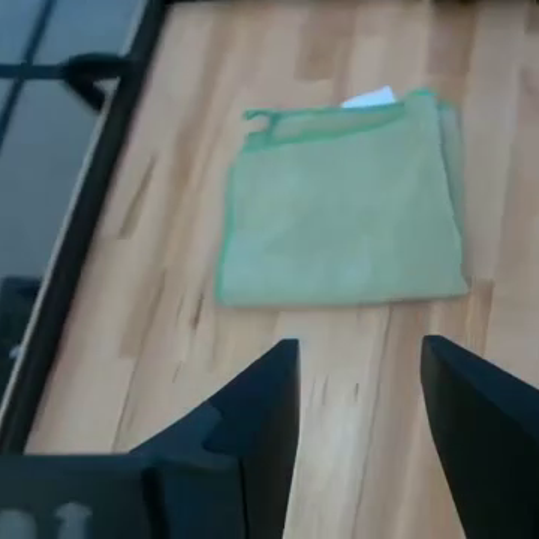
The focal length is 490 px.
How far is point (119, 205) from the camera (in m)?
0.516
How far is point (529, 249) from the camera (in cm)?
38.9
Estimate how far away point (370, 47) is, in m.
0.485
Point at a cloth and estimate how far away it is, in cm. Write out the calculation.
Location: (346, 189)
Endpoints: (226, 206), (461, 193)
Size in the image = √((461 - 226)² + (206 - 193)²) = 235 px
Physical size ≈ 22.1 cm
Depth = focal length · physical size / size in the image = 490 · 22.1 / 235 = 46.1 cm
